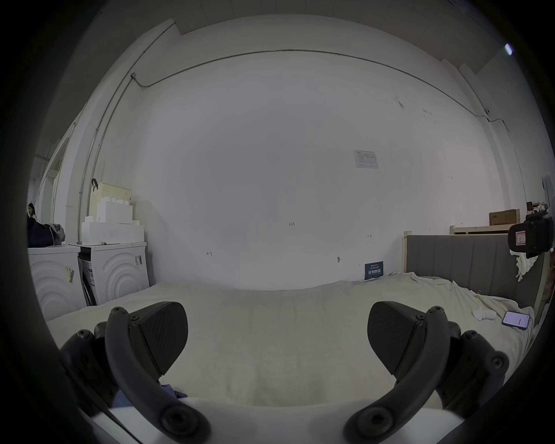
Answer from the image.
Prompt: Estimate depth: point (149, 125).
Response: Roughly 51.2 inches.

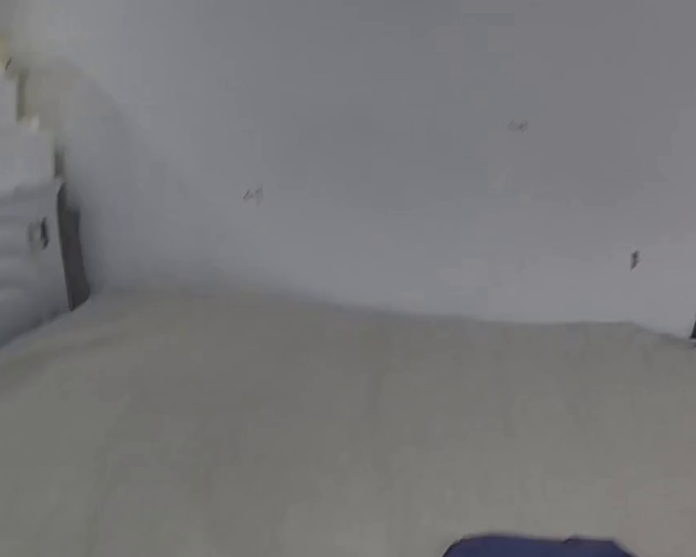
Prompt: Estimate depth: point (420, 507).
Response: Roughly 17.6 inches.

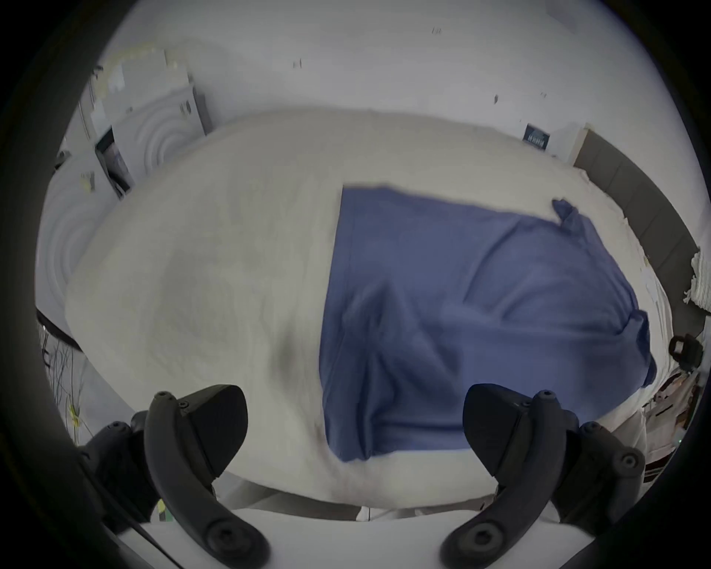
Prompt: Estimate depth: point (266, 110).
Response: Roughly 32.1 inches.

